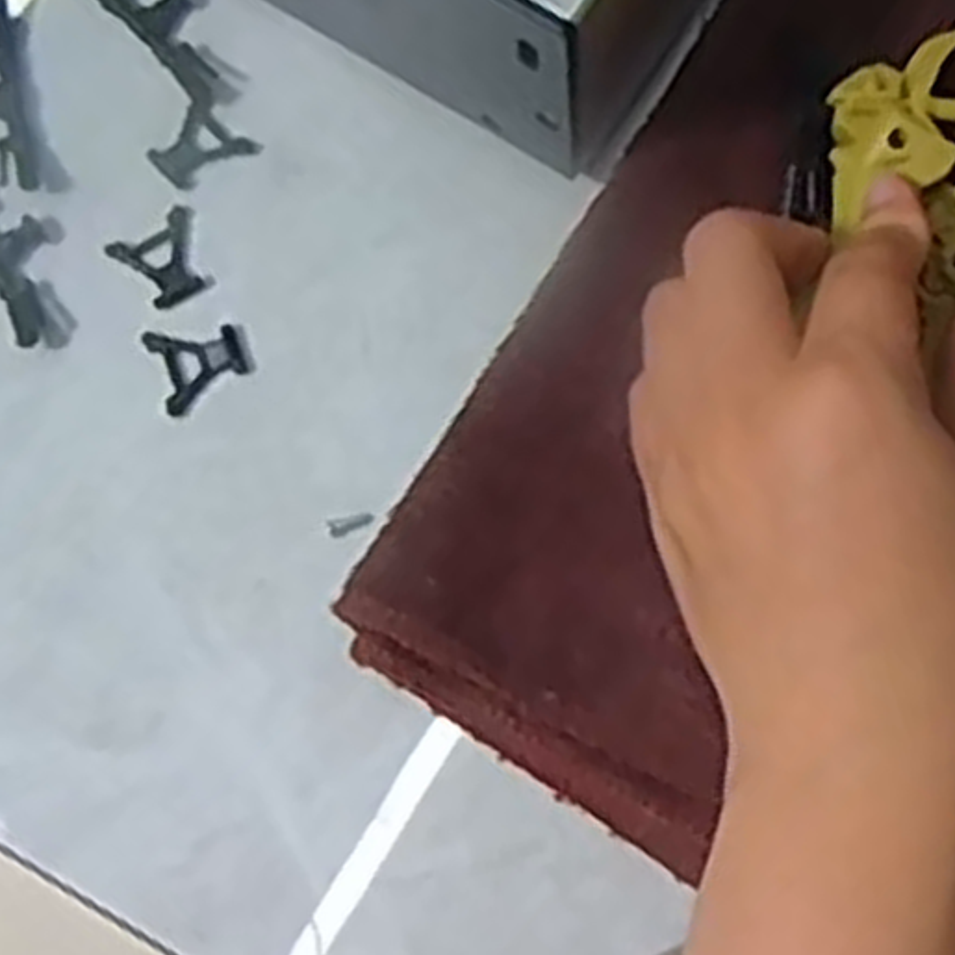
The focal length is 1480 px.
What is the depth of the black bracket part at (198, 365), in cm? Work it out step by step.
Edges: (165, 400), (255, 367)
Physical size ≈ 2.2 cm
Size in pixels = √((255 − 165)² + (400 − 367)²) = 96 px
Distance = focal length × physical size ÷ size in pixels = 1480 × 2.2 ÷ 96 = 33.9 cm
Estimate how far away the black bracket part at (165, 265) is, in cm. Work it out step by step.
Edges: (109, 258), (192, 212)
Physical size ≈ 2.2 cm
Size in pixels = √((192 − 109)² + (258 − 212)²) = 95 px
Distance = focal length × physical size ÷ size in pixels = 1480 × 2.2 ÷ 95 = 34.3 cm
